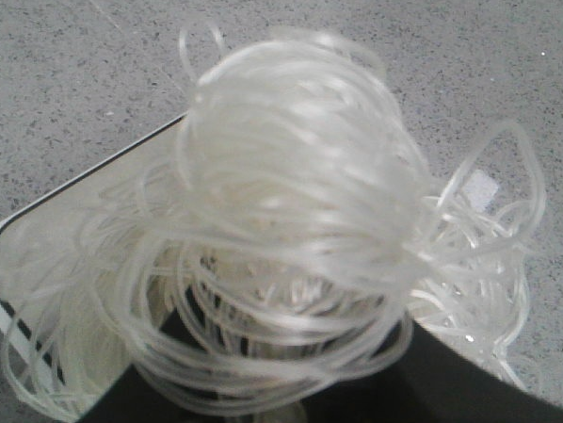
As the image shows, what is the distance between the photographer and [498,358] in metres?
0.249

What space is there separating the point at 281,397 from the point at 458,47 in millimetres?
329

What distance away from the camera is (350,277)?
0.097 metres

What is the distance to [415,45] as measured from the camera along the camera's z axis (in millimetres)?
327

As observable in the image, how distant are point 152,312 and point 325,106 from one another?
0.066m

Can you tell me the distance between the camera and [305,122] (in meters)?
0.114

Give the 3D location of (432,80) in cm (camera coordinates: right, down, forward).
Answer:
(10.5, -9.1, 31.8)

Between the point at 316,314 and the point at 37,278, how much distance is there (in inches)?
4.69

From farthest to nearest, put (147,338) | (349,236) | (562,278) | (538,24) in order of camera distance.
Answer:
(538,24), (562,278), (349,236), (147,338)

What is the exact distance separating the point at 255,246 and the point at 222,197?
1.7 cm

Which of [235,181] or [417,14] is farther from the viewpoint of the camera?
[417,14]

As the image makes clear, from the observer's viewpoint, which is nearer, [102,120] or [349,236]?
[349,236]

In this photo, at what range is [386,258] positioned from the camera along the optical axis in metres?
0.109

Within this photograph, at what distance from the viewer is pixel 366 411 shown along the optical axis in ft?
0.270

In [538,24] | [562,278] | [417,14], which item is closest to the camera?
[562,278]

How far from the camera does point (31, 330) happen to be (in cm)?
16.5

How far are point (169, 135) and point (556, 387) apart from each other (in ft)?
0.777

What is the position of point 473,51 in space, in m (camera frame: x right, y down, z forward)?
(0.144, -0.120, 0.343)

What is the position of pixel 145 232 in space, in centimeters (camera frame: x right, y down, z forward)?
(-3.8, 0.6, 12.9)

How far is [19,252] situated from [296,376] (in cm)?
12.8

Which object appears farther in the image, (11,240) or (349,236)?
(11,240)

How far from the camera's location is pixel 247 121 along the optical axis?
11.4cm

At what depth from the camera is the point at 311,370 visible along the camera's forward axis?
0.082m
